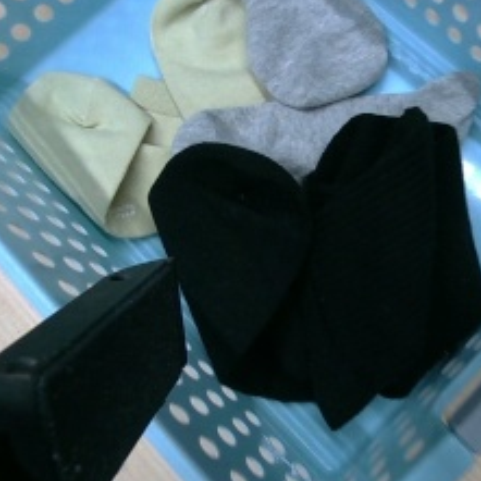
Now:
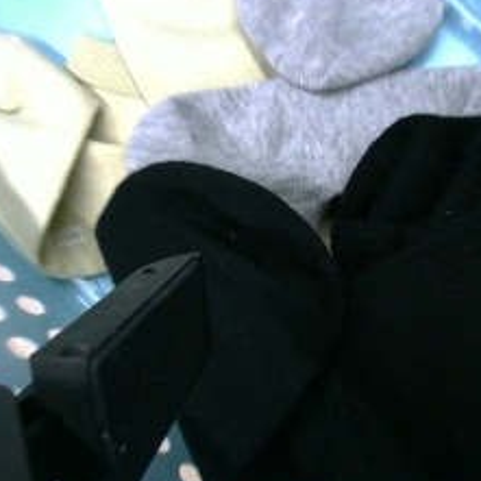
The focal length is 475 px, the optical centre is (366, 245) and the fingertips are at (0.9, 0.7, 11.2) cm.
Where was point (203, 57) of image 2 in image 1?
[224, 89]
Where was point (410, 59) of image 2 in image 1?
[364, 89]
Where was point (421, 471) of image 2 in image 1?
[364, 342]
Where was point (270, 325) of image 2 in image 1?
[264, 248]
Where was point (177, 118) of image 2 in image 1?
[207, 121]
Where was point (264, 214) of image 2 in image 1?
[263, 168]
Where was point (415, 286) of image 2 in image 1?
[356, 211]
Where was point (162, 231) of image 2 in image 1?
[194, 195]
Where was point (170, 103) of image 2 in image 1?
[202, 113]
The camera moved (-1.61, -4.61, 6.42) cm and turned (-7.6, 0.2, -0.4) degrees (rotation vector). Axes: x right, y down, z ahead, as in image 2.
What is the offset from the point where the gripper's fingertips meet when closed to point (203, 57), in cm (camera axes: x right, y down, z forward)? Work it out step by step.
Same point in image 1: (224, 89)
Lens distortion: small
With the camera's turn undone = (224, 89) rotated by (7.6, -0.2, 0.4) degrees = (216, 14)
Shift in y = 14 - 57 = -43 px
Pixels from centre = 14 - 245 = -231 px
Depth = (focal length · move down - pixels from centre · move ahead) / shift = (475 · (-4.61) - (-231) · 6.42) / (-43) = (-2189.75 - (-1483.02)) / (-43) = -706.73 / (-43) = 16.4 cm
Right of the camera = (x - centre x) · depth / focal length = (203 - 366) · 16.4 / 475 = -5.6 cm
Down from the camera = (y - centre y) · depth / focal length = (57 - 245) · 16.4 / 475 = -6.5 cm
Offset = (right, down, depth) - fingertips = (-5.6, -6.5, 16.4) - (0.9, 0.7, 11.2) = (-6.5, -7.2, 5.2) cm
Would the fingertips close on that exact spot? no
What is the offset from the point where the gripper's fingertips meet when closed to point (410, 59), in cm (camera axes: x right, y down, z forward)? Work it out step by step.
Same point in image 1: (364, 89)
Lens distortion: small
With the camera's turn undone = (364, 89) rotated by (7.6, -0.2, 0.4) degrees = (364, 16)
Shift in x = 364 - 410 = -46 px
Pixels from centre = 364 - 366 = -2 px
Depth = (focal length · move right - pixels from centre · move ahead) / shift = (475 · (-1.61) - (-2) · 6.42) / (-46) = (-764.75 - (-12.84)) / (-46) = -751.91 / (-46) = 16.3 cm
Right of the camera = (x - centre x) · depth / focal length = (410 - 366) · 16.3 / 475 = 1.5 cm
Down from the camera = (y - centre y) · depth / focal length = (59 - 245) · 16.3 / 475 = -6.4 cm
Offset = (right, down, depth) - fingertips = (1.5, -6.4, 16.3) - (0.9, 0.7, 11.2) = (0.6, -7.1, 5.1) cm
Would the fingertips close on that exact spot? no
